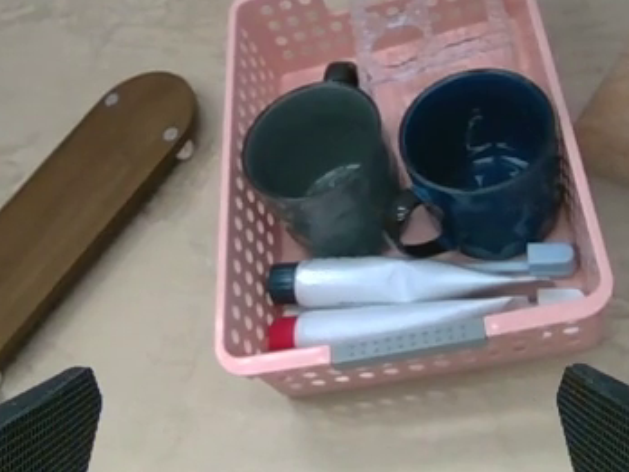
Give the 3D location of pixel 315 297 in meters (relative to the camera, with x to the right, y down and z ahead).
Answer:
(0.001, 0.037, 0.482)

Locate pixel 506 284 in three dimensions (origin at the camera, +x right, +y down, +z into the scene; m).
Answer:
(0.107, 0.027, 0.436)

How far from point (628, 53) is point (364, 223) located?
0.222 meters

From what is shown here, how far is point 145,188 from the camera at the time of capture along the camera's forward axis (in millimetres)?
594

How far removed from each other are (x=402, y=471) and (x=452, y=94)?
0.723ft

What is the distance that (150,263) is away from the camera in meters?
0.583

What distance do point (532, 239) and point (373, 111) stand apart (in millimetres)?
122

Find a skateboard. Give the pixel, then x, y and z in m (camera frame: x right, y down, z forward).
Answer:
[40,237], at (-0.205, 0.001, 0.595)

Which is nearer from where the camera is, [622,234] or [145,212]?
[622,234]

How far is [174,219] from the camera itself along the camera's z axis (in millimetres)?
598

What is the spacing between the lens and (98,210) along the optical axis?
23.24 inches

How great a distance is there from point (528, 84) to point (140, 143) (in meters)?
0.311

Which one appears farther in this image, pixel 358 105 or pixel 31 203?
pixel 31 203

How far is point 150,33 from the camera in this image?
719 mm

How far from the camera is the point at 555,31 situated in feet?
1.858

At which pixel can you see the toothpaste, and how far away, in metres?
(402, 275), 0.464 metres

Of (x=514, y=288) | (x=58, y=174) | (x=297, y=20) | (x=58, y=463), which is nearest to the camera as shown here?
(x=58, y=463)

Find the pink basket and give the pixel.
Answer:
(413, 364)

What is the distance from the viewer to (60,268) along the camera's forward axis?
22.55 inches

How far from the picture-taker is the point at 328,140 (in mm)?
509
